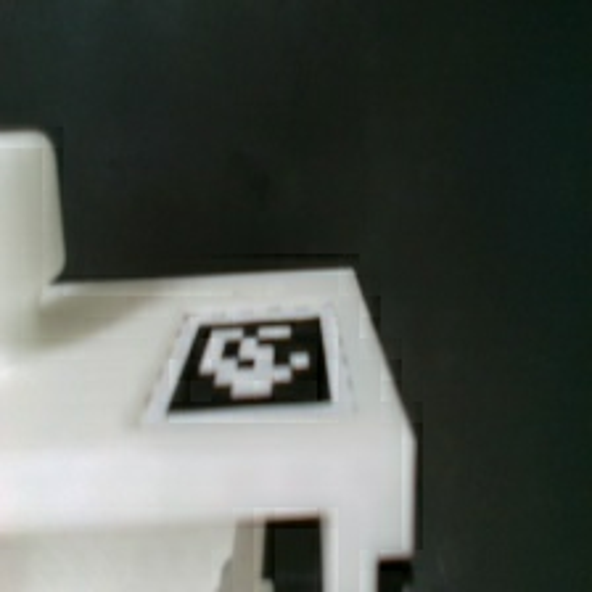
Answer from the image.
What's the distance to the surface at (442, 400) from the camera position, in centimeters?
14.2 cm
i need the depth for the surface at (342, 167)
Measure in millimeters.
127 mm
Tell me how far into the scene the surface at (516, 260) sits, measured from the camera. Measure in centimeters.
13.3 cm
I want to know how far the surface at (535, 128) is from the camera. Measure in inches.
5.0 in
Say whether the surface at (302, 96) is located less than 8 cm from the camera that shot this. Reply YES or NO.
NO
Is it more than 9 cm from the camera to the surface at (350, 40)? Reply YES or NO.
YES
